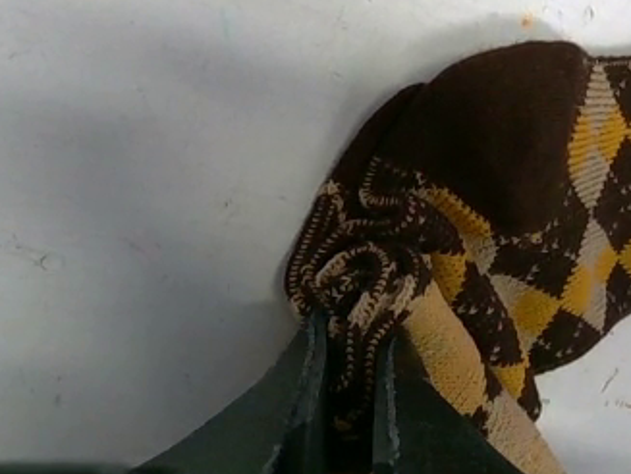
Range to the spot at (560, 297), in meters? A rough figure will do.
0.19
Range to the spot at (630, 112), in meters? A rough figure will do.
0.19
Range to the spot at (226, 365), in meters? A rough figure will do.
0.16
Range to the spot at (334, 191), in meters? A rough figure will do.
0.16
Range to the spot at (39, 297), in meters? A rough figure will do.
0.14
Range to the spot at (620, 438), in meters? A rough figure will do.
0.24
